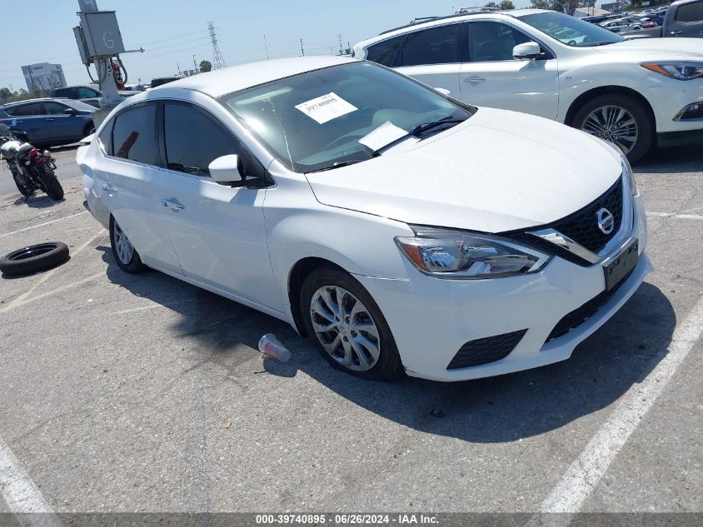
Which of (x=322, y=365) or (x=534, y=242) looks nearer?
(x=534, y=242)

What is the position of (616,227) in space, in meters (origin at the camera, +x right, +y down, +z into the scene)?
(1.34, -0.18, 3.01)

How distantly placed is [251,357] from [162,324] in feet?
3.59

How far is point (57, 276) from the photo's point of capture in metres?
6.08

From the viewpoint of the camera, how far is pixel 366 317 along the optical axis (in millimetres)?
3135

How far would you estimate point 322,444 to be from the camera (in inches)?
115

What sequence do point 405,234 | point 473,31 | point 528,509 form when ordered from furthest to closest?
point 473,31
point 405,234
point 528,509

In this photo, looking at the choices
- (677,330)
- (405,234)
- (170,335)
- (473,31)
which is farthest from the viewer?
(473,31)

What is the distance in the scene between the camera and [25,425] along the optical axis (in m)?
3.50

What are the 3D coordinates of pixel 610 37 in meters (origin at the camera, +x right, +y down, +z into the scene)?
(3.08, -2.69, 7.06)

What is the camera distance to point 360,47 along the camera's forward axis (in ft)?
26.4

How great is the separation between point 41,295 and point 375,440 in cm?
411

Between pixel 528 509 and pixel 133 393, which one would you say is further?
pixel 133 393

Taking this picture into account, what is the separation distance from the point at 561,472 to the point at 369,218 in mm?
1410

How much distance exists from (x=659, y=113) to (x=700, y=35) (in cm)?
565

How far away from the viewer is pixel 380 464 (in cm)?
272

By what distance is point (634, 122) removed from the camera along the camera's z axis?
6240 millimetres

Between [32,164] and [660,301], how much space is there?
937 centimetres

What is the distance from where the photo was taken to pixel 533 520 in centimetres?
229

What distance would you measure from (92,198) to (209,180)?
2333mm

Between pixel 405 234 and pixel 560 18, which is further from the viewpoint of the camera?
pixel 560 18

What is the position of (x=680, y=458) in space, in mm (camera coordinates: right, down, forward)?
(1350, 799, 2440)

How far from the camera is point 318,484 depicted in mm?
2670
